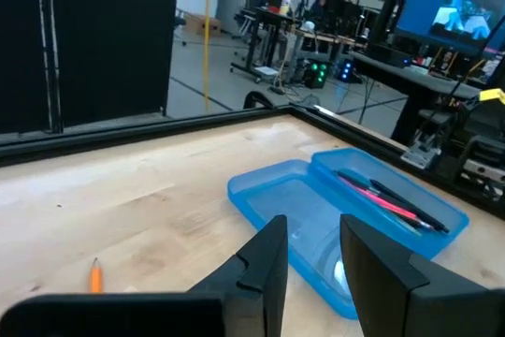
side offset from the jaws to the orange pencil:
left by 15.9 cm
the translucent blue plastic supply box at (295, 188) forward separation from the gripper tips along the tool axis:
29.7 cm
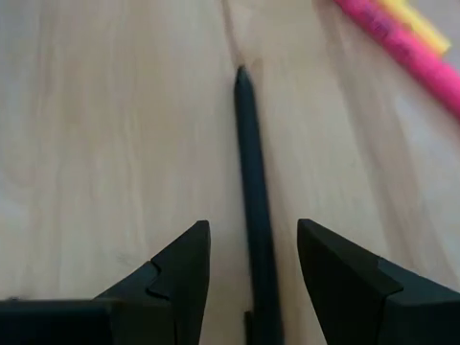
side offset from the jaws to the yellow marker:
right by 8.4 cm
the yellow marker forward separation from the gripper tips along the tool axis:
5.6 cm
